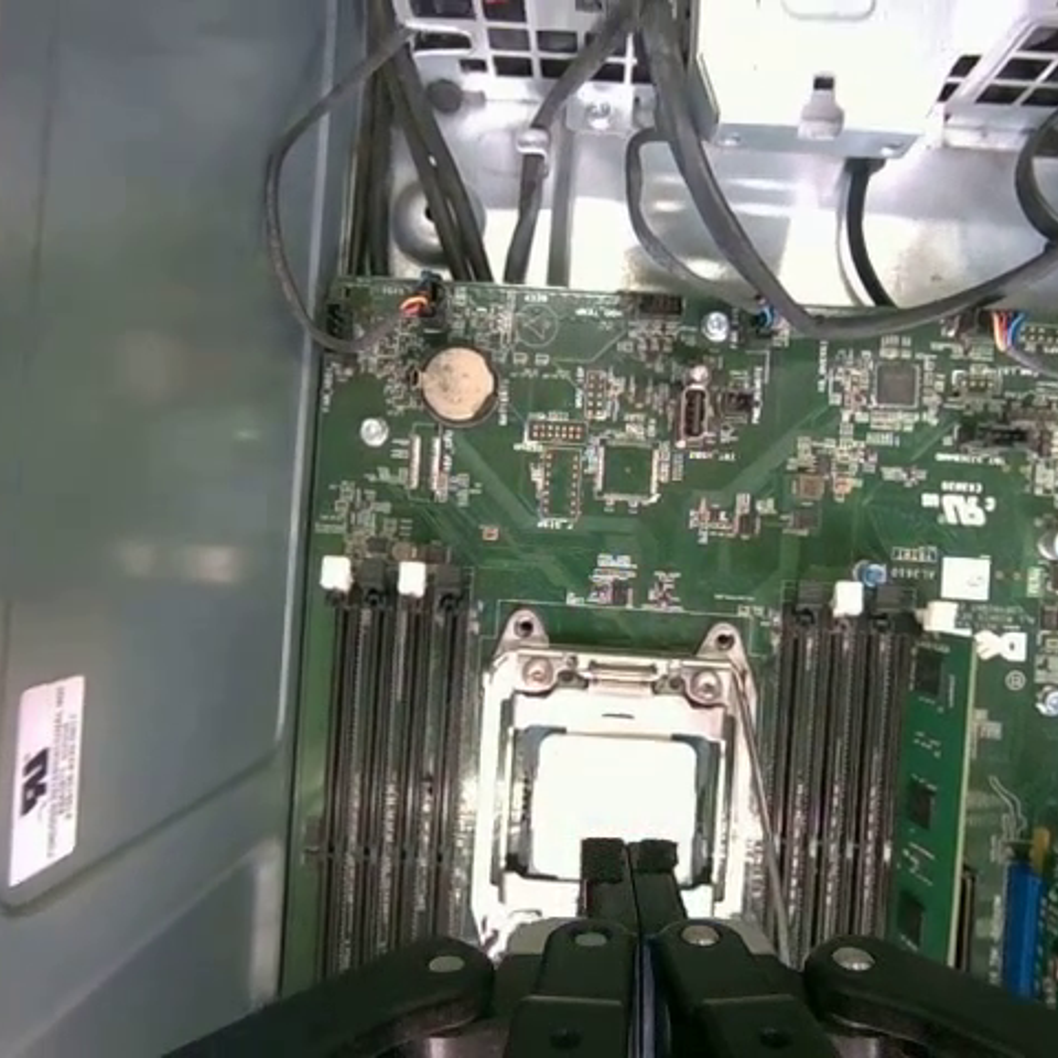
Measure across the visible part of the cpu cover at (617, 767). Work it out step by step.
Real size ≈ 7.8 cm
Endpoints: (478, 779), (757, 757)
Size in pixels = sqrt((757 - 478)^2 + (779 - 757)^2) = 280 px
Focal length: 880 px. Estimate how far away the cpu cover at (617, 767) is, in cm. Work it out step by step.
Distance from the camera = focal length * real size / size in pixels = 880 * 7.8 / 280 = 24.5 cm
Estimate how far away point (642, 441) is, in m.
0.25
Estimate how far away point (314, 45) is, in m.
0.23
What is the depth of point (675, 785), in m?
0.24
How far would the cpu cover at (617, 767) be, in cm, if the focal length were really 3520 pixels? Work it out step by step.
Distance from the camera = focal length * real size / size in pixels = 3520 * 7.8 / 280 = 98.1 cm
